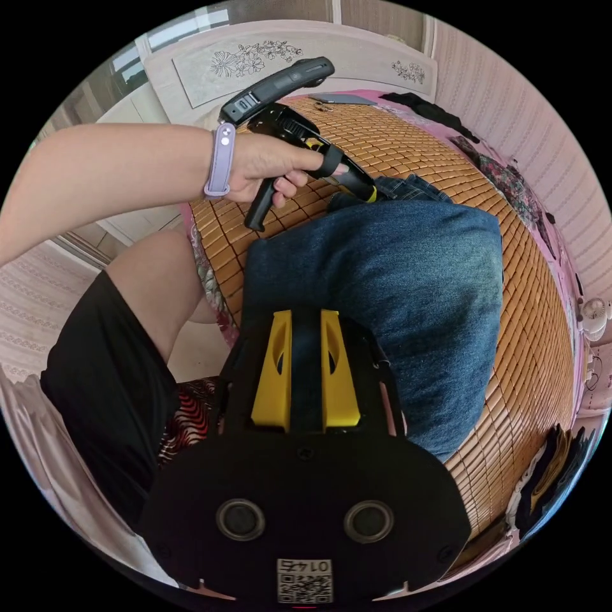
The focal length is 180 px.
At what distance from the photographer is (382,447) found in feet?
0.14

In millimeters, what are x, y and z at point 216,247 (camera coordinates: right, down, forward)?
(-132, -94, 231)

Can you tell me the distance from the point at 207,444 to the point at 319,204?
28.3 centimetres

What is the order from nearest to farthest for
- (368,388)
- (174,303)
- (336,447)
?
(336,447), (368,388), (174,303)

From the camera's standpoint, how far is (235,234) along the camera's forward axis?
233mm

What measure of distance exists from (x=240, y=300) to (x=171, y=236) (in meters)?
0.17

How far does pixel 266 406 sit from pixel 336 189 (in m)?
0.30

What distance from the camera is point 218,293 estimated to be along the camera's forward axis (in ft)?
0.74

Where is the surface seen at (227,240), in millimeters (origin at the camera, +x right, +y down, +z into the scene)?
(-116, -104, 233)

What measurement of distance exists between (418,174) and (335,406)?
0.45 meters

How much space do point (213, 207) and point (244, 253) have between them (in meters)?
0.14

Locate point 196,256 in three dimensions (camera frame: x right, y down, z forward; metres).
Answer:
(-0.182, -0.092, 0.255)

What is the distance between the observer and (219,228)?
24.0 centimetres

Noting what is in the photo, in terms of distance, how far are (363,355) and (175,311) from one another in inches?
10.76

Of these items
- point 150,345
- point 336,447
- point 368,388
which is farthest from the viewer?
point 150,345

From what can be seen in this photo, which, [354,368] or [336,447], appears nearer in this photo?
[336,447]

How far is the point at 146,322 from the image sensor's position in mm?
181

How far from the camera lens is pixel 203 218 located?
25.2 centimetres

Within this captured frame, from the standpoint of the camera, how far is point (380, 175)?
257 mm

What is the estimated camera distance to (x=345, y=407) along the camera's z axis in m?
0.06

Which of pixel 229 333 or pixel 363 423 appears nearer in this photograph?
pixel 363 423

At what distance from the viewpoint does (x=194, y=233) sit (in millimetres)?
255

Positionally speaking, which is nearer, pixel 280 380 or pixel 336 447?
pixel 336 447
